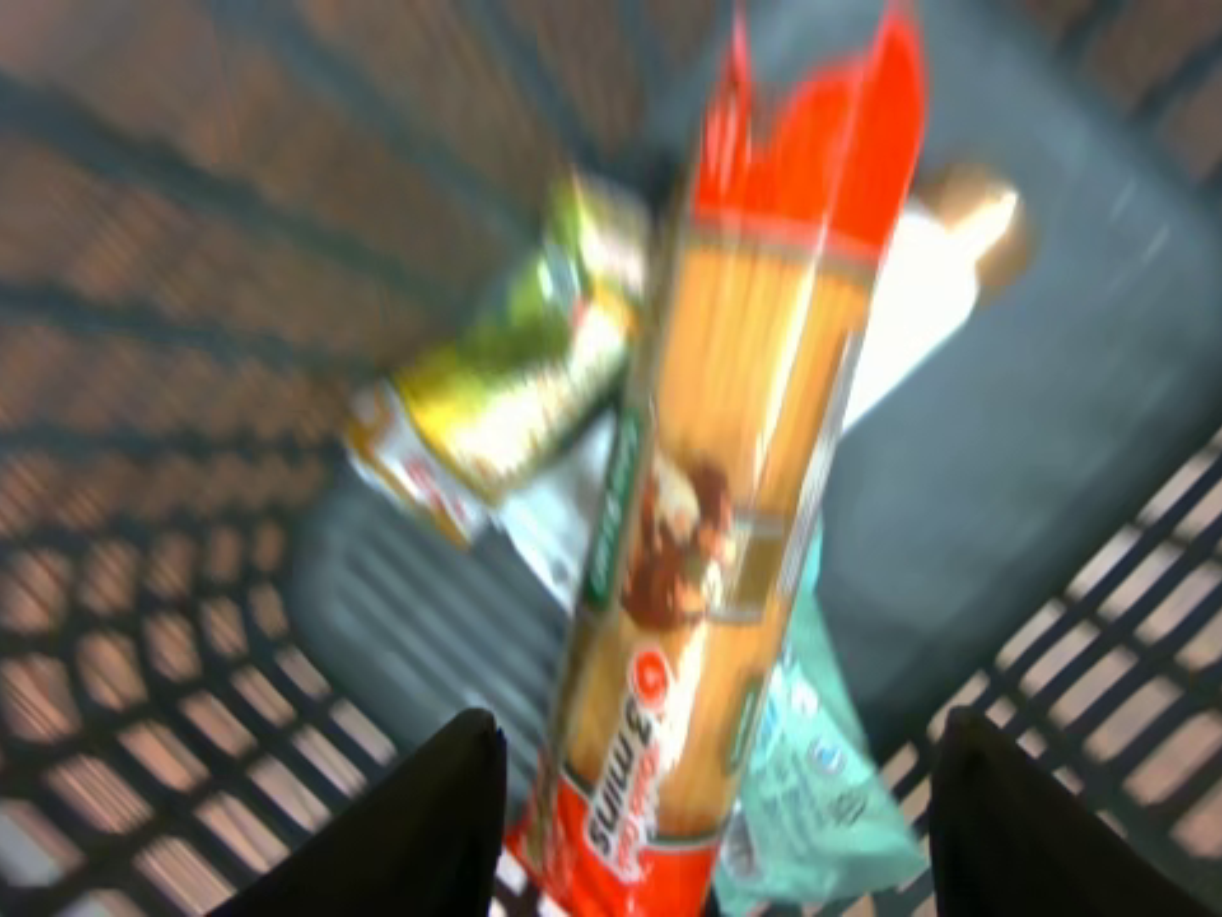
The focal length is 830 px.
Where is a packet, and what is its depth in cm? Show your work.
Position in the image: (477, 411)
Edges: (389, 494), (648, 223)
Size in the image = √((648 − 389)² + (494 − 223)²) = 375 px
True size ≈ 12.7 cm
Distance = focal length × true size / size in the image = 830 × 12.7 / 375 = 28.1 cm
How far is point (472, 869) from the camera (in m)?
0.070
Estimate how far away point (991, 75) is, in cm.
30.6
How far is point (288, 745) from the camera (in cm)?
28.9
